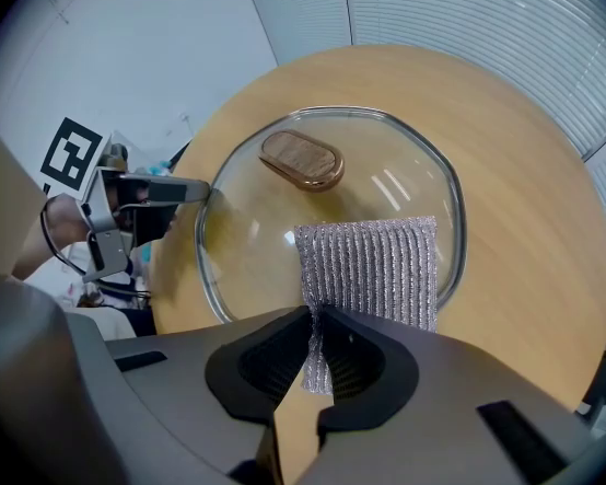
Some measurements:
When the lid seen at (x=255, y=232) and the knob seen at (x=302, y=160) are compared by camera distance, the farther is the lid.
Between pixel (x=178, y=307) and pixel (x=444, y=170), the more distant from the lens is pixel (x=178, y=307).
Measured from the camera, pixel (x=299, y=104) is 8.9 inches away.
